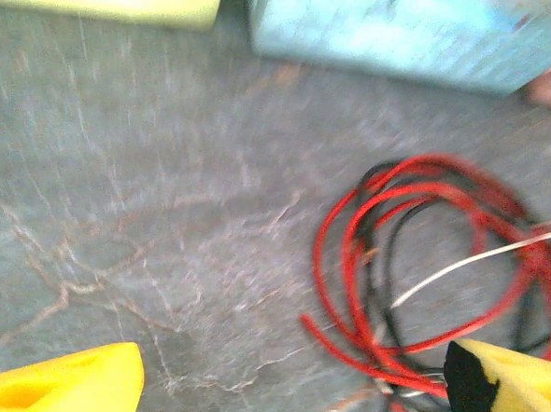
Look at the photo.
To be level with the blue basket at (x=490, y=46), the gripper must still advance 160 mm.
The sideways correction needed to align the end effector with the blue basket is 111 mm right.
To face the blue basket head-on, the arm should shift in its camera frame up.
